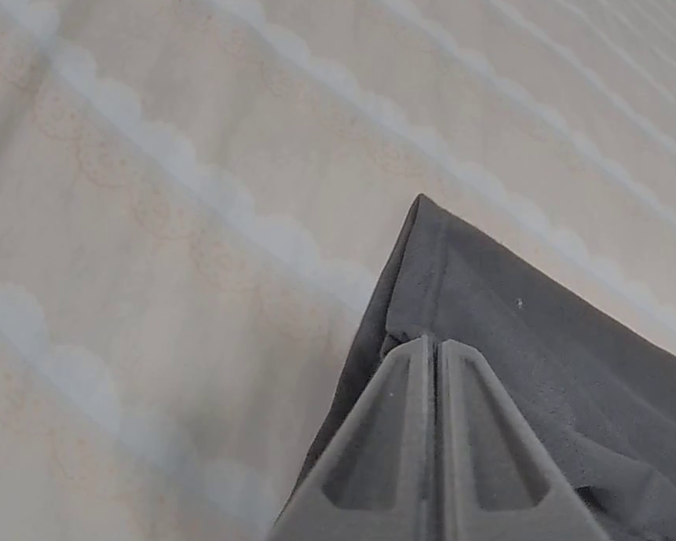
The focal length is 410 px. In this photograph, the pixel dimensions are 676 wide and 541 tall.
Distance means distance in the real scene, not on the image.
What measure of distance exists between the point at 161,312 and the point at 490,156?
0.16m

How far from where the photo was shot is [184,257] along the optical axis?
142 mm

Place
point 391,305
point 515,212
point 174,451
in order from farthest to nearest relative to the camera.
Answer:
point 515,212
point 391,305
point 174,451

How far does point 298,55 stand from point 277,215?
0.08 metres

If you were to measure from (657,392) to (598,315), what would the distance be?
5.4 cm

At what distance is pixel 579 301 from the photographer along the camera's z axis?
0.18m

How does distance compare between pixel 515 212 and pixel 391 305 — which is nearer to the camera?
pixel 391 305

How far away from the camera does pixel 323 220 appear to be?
6.26 inches

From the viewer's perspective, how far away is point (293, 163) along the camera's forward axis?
0.528ft

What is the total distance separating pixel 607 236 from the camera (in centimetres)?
19.6

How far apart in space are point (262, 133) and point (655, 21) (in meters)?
0.51

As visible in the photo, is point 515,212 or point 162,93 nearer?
point 162,93

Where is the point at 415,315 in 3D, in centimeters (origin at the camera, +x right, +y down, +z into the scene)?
(2.7, 1.7, 15.0)

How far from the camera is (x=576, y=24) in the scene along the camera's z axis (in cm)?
26.1

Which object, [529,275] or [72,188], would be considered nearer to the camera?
[72,188]

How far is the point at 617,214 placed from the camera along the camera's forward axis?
0.20 m

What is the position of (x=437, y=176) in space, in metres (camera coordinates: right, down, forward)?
(0.044, -0.042, 0.177)

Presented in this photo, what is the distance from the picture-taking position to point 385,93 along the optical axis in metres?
0.18

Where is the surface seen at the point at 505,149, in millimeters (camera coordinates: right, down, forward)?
(86, -60, 193)

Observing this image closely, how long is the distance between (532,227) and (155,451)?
7.00 inches

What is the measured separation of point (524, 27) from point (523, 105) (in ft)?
0.28

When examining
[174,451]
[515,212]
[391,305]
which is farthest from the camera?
[515,212]

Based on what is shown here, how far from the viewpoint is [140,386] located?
5.10 inches
